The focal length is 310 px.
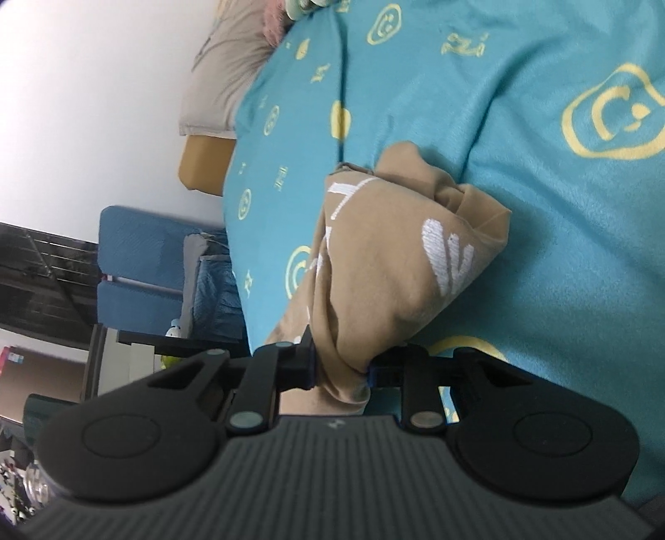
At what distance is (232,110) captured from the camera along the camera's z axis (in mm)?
893

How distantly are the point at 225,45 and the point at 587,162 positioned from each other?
1091 mm

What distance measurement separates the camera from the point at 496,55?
0.593 feet

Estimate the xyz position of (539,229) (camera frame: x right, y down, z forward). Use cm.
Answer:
(10.5, -1.5, 13.6)

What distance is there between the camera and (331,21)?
1.566ft

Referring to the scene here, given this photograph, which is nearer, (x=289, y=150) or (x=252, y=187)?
(x=289, y=150)

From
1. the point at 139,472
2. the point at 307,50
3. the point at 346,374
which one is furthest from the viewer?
the point at 307,50

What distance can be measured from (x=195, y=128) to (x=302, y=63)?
59.1cm

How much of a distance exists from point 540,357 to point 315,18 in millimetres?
790

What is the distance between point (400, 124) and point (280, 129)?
1.232ft

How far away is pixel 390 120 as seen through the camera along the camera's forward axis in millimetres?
271

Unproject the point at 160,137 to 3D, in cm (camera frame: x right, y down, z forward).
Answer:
(-73.9, -50.6, 106.4)

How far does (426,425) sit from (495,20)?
0.308 meters

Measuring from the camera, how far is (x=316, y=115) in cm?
43.0

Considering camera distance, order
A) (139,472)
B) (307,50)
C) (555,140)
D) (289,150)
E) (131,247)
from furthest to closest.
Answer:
(131,247) > (307,50) > (289,150) > (555,140) > (139,472)

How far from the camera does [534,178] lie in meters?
0.136

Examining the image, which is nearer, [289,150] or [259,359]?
[259,359]

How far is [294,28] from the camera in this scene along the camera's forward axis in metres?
0.719

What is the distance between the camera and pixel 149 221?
120.9cm

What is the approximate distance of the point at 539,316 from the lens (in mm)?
130

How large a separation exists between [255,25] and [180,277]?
3.822 ft

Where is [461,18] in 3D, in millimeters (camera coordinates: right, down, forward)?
(126, -245, 225)

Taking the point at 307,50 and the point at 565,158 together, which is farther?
the point at 307,50
